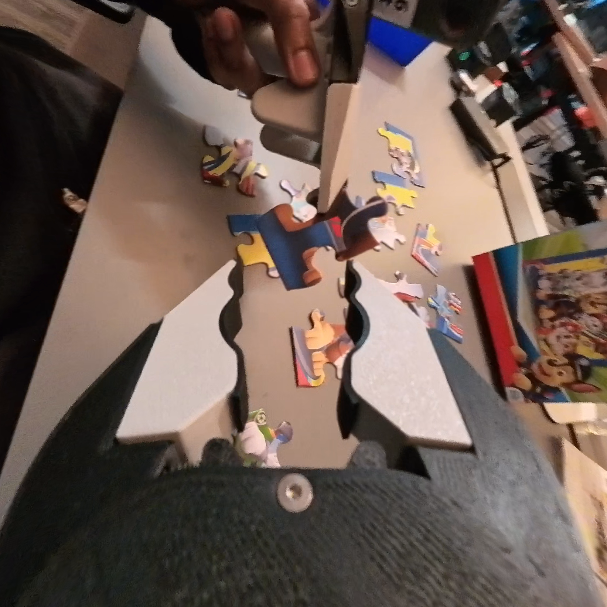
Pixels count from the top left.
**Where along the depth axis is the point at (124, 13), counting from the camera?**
It's about 11 in away.

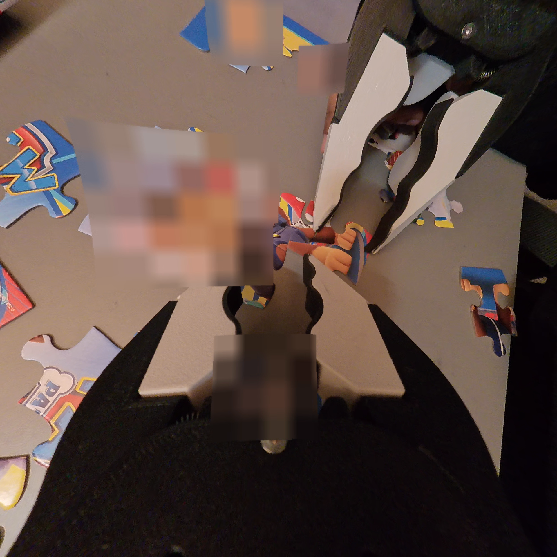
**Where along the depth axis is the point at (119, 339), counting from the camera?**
It's about 5 in away.

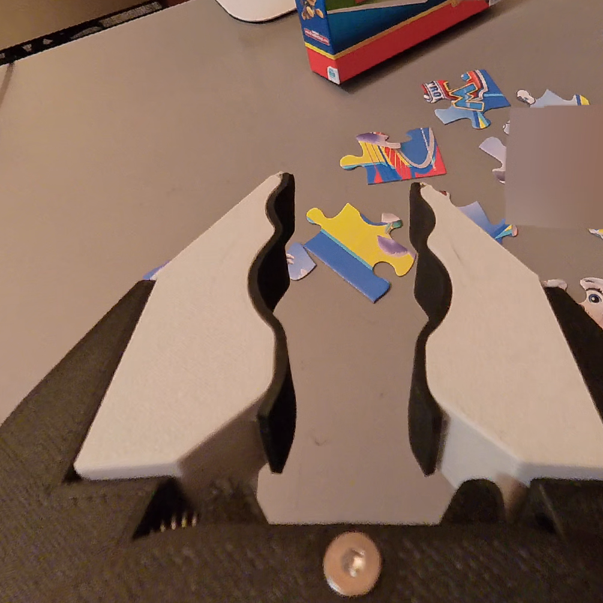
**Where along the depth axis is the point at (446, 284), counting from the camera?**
It's about 4 in away.

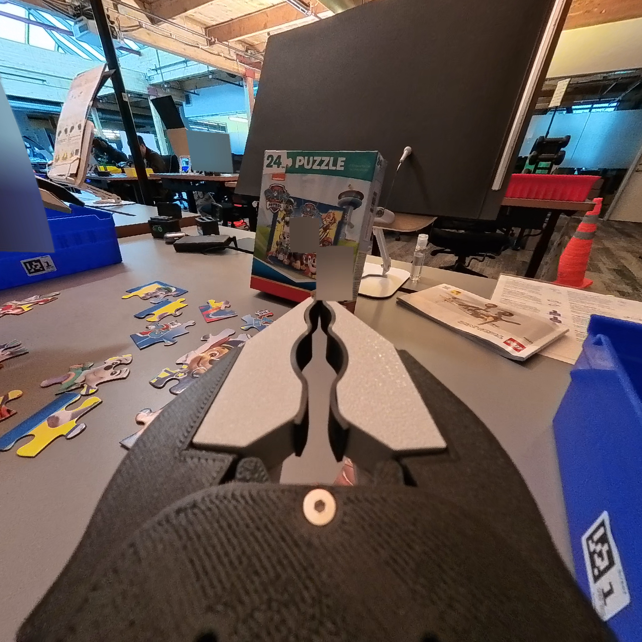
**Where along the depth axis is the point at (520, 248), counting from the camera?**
It's about 132 in away.

